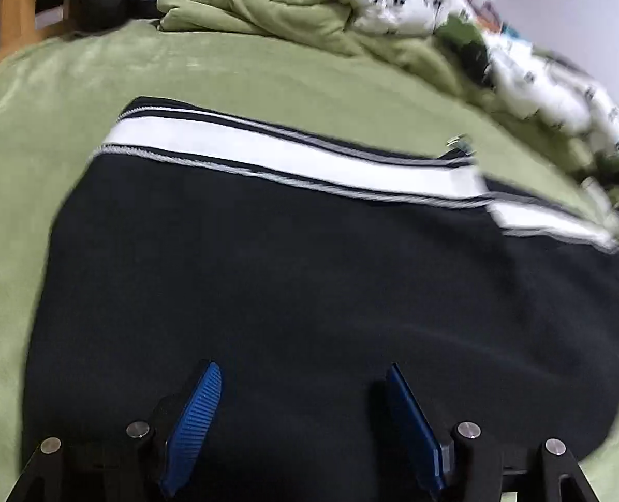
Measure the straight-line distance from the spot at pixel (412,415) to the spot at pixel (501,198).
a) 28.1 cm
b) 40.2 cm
a
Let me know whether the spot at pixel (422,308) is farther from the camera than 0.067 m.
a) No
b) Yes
b
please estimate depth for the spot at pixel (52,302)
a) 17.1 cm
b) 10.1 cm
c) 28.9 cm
b
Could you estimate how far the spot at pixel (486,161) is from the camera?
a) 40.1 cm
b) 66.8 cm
a
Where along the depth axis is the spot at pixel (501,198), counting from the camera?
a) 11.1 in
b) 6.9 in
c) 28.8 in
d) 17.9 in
a
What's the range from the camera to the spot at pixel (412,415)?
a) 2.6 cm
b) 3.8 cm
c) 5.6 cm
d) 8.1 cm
d
